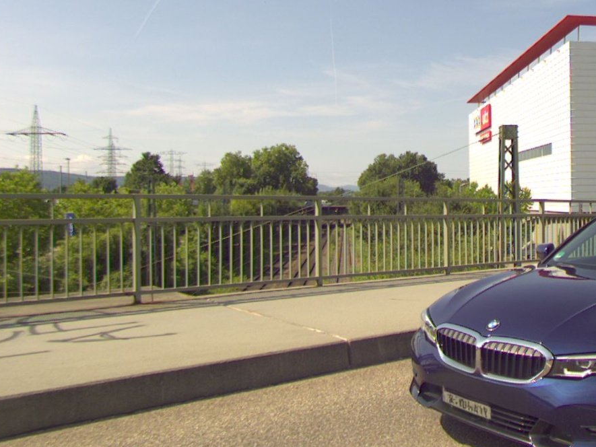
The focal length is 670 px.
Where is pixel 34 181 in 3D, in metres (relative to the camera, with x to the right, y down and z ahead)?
(-23.99, -3.86, 66.01)

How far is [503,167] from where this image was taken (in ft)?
47.7

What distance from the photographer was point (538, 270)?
4.40 metres

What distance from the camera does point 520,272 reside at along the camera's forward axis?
468cm

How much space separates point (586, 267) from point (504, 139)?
1071 centimetres

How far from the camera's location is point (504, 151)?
14.5 m

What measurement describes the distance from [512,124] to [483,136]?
685mm

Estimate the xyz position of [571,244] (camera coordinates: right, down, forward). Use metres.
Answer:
(2.24, 0.16, 5.23)

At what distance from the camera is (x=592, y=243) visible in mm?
5082

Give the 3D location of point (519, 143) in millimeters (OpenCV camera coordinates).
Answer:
(5015, -1731, 14471)

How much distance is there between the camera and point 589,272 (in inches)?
164

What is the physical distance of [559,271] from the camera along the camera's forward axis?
438 cm

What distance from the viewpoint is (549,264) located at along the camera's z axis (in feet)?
15.5

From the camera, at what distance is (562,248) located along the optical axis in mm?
5296
